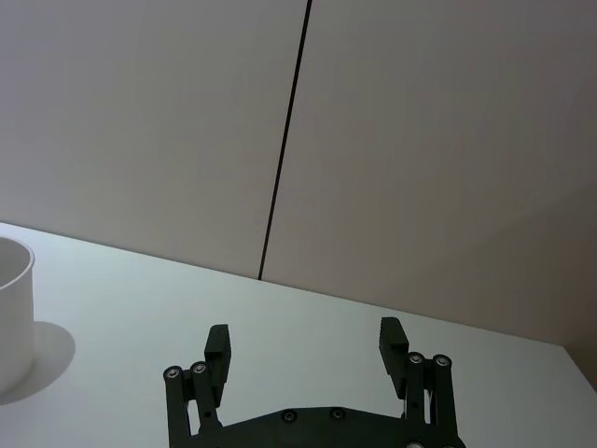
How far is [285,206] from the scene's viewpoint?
0.449 metres

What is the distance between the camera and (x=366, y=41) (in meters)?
0.352

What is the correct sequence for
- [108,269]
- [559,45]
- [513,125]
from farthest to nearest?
[108,269] > [513,125] > [559,45]

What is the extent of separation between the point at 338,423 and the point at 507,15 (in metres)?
0.372

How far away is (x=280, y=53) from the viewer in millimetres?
368

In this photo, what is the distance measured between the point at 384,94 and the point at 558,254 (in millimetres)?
283

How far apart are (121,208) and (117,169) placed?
55 millimetres

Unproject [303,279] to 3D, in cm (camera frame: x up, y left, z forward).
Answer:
(-7.4, -1.0, 49.8)

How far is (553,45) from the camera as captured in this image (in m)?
0.331

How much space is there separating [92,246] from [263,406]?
32.2cm

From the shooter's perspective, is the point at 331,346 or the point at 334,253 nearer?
the point at 331,346

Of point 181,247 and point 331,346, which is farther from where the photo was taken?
point 181,247

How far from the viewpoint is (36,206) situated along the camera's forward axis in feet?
1.600

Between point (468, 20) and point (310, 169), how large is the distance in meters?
0.208

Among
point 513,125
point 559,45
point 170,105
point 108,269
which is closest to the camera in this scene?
point 559,45

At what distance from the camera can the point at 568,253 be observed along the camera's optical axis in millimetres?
429

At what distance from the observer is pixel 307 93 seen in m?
0.384

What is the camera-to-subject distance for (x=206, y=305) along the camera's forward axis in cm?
44.4

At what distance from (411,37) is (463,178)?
15.8 cm

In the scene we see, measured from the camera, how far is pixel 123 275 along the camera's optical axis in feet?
1.516

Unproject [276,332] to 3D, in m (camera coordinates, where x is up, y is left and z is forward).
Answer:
(-0.127, 0.023, 0.429)

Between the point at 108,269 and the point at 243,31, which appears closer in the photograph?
the point at 243,31

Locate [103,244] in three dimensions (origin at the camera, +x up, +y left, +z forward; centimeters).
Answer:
(-2.7, 26.8, 50.7)
